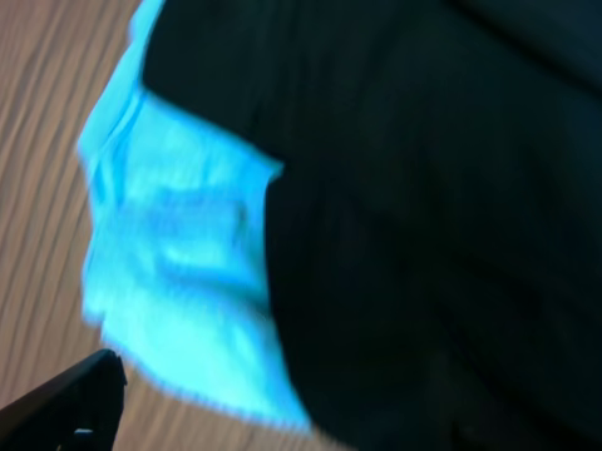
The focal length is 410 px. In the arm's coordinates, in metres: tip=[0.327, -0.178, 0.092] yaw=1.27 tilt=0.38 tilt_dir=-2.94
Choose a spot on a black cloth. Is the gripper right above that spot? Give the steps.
Black cloth: pixel (467, 119)
Spot straight below the gripper: (314, 280)
Offset right in the image ≈ 0.063 m
Offset up in the image ≈ 0.072 m
Image right, in the arm's axes = (cos(yaw), sin(yaw)) = (cos(1.27), sin(1.27)) = (0.296, 0.955)
Image up, in the arm's axes = (-sin(yaw), cos(yaw)) = (-0.955, 0.296)
Move = offset right × image right + offset up × image up = 0.063 × (0.296, 0.955) + 0.072 × (-0.955, 0.296) = (-0.050, 0.081) m
New position = tip + move = (0.327, -0.178) + (-0.050, 0.081) = (0.277, -0.097) m
Length of the move = √((-0.050)² + 0.081²) = 0.095 m
Lined up (within 0.02 m)? 0.095 ≥ 0.02, so no
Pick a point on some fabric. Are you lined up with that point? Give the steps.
Fabric: pixel (173, 269)
Spot straight below the gripper: (314, 280)
Offset right in the image ≈ -0.070 m
Offset up in the image ≈ 0.001 m
Image right, in the arm's axes = (cos(yaw), sin(yaw)) = (cos(1.27), sin(1.27)) = (0.296, 0.955)
Image up, in the arm's axes = (-sin(yaw), cos(yaw)) = (-0.955, 0.296)
Move = offset right × image right + offset up × image up = -0.070 × (0.296, 0.955) + 0.001 × (-0.955, 0.296) = (-0.022, -0.067) m
New position = tip + move = (0.327, -0.178) + (-0.022, -0.067) = (0.305, -0.245) m
Length of the move = √((-0.022)² + (-0.067)²) = 0.071 m
Lined up (within 0.02 m)? 0.071 ≥ 0.02, so no
